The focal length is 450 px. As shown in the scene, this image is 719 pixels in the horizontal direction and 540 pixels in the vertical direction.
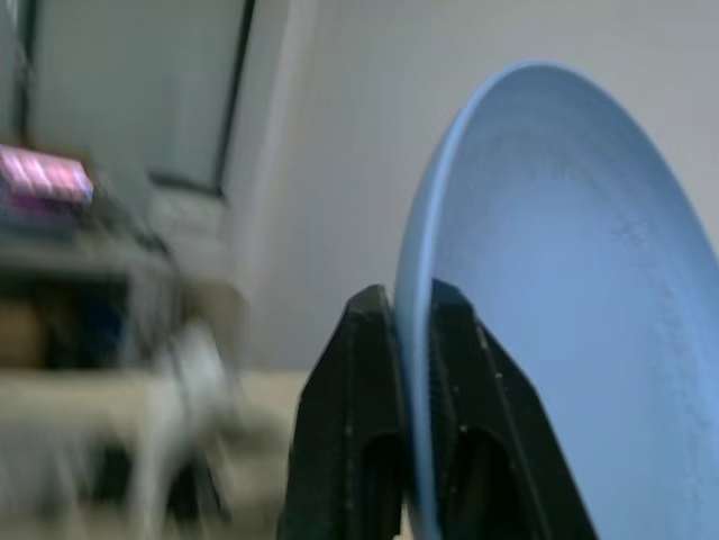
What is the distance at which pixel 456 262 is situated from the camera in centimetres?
11.5

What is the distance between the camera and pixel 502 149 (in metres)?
0.129

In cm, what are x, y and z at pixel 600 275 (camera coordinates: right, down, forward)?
(9.1, 0.2, 16.2)

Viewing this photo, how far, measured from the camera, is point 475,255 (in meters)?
0.120

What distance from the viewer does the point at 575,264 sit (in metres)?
0.153

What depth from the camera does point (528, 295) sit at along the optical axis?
0.132m

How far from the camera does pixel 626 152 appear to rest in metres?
0.167

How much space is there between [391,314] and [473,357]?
0.054 feet

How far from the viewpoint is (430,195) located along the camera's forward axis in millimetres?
80

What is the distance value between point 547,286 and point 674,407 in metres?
0.083

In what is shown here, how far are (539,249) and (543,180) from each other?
0.076 feet

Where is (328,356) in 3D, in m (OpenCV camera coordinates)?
(-0.004, 0.013, 0.069)

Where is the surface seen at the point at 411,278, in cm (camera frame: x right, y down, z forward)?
(1.0, 0.2, 7.6)

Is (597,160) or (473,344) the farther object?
(597,160)

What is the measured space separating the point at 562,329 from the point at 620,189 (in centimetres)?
6.9

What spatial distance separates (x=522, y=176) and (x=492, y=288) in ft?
0.130

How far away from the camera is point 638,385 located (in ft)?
0.532

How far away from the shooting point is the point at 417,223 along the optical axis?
80 millimetres

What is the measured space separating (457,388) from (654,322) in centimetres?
15.6

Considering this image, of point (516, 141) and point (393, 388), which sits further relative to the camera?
point (516, 141)

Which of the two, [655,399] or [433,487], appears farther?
[655,399]
